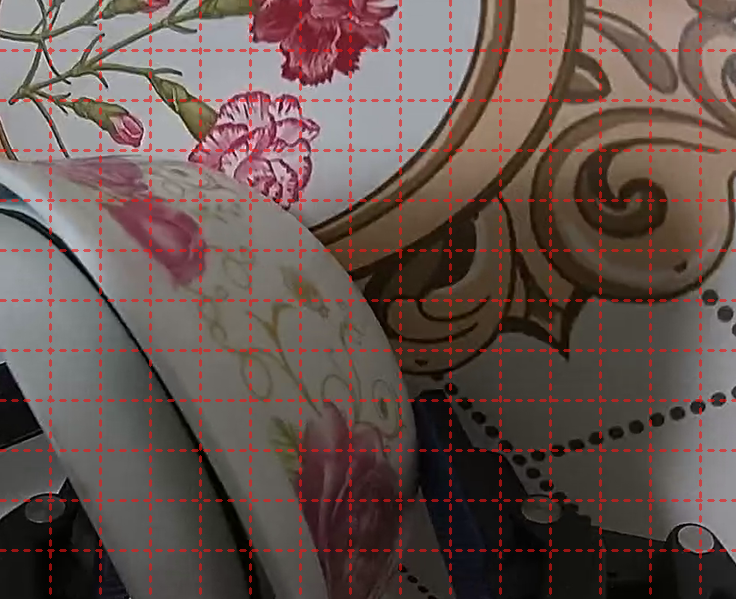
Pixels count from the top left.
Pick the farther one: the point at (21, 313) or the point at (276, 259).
The point at (276, 259)
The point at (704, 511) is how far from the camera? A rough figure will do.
4 inches
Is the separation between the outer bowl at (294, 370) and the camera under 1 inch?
No
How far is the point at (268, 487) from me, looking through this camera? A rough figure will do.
3 inches
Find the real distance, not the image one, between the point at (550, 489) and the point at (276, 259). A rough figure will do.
3 inches
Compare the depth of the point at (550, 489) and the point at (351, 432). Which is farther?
The point at (550, 489)
